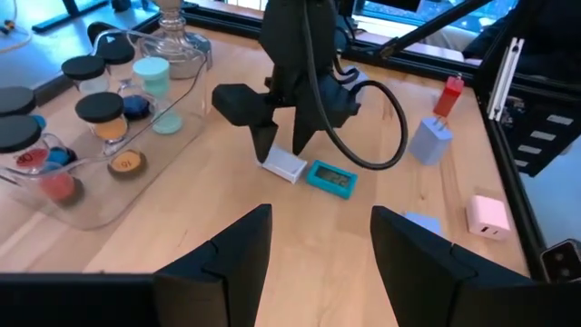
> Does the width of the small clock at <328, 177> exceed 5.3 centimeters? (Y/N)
N.
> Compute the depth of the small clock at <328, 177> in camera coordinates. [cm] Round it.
39 centimeters.
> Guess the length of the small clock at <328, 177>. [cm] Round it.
6 centimeters.
